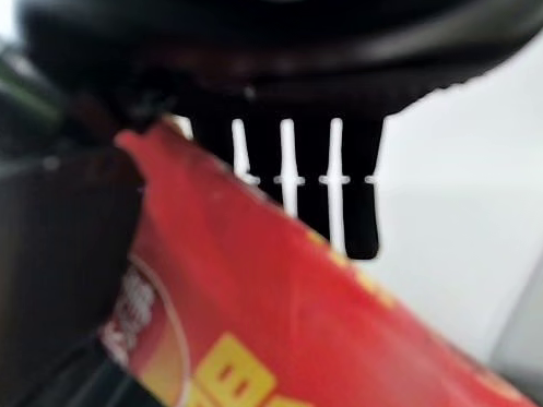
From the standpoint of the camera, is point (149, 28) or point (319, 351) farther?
point (319, 351)

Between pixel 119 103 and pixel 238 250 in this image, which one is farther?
pixel 238 250

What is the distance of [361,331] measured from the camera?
79 mm

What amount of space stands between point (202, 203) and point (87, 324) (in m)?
0.037

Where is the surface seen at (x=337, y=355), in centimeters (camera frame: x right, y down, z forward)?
(1.6, 3.6, 7.9)

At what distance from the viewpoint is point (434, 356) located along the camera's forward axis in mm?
77

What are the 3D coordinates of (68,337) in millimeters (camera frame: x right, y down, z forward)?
(-41, 27, 71)

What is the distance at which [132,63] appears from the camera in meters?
0.059

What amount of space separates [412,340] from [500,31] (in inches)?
2.72

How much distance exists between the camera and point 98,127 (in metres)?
0.064

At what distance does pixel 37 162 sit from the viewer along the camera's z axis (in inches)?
2.15

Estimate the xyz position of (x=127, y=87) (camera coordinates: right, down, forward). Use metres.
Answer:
(-0.027, -0.022, 0.065)

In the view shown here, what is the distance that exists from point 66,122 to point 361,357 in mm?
78

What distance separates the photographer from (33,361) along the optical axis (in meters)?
0.066

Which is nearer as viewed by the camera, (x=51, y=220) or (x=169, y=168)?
(x=51, y=220)

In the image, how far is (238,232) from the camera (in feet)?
0.317

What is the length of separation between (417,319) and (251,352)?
4.3 centimetres

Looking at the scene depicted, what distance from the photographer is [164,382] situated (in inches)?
3.72

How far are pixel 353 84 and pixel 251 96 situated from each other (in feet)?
0.069

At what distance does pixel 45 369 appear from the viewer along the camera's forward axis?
0.069 meters

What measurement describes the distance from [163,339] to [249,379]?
1.04 inches
